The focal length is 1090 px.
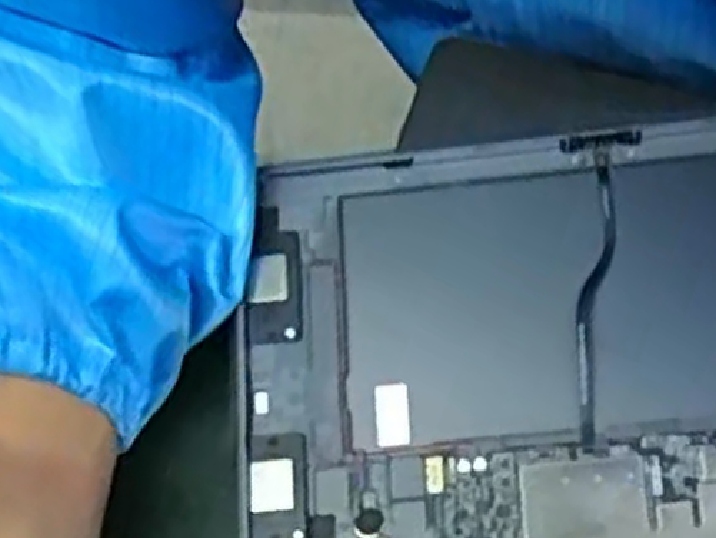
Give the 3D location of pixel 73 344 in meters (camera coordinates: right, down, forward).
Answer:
(-0.086, 0.024, 0.340)

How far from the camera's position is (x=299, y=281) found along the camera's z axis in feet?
1.240

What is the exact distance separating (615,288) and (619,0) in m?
0.089

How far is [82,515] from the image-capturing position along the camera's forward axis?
0.329 m

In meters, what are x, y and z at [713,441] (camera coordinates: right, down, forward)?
(0.112, 0.053, 0.328)

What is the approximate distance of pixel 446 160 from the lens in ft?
1.256

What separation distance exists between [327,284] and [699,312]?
125 mm

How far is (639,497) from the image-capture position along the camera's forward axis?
0.327 metres

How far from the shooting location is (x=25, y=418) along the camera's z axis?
0.324 metres

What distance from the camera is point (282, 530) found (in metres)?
0.346

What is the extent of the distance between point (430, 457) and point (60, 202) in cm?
13.4

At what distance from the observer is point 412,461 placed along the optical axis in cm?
34.6

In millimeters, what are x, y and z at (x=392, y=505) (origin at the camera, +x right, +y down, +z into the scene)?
(11, 76, 342)

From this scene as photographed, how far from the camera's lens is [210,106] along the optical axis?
0.369 m

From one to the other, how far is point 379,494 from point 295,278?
8.1 centimetres
